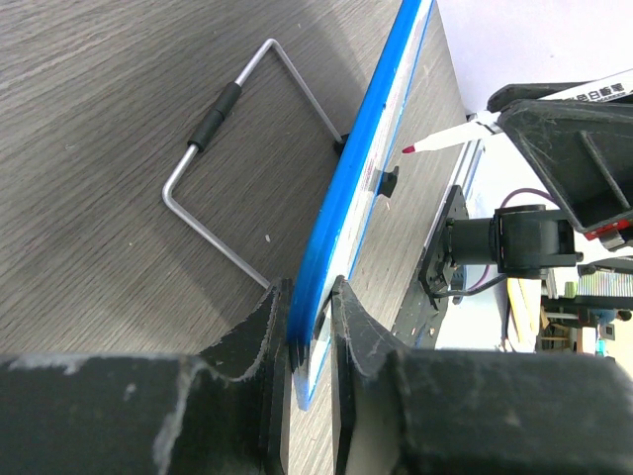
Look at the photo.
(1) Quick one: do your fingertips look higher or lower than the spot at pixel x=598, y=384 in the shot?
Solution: higher
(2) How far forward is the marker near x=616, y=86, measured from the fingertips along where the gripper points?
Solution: 7.5 cm
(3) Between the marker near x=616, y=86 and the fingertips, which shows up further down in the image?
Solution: the fingertips
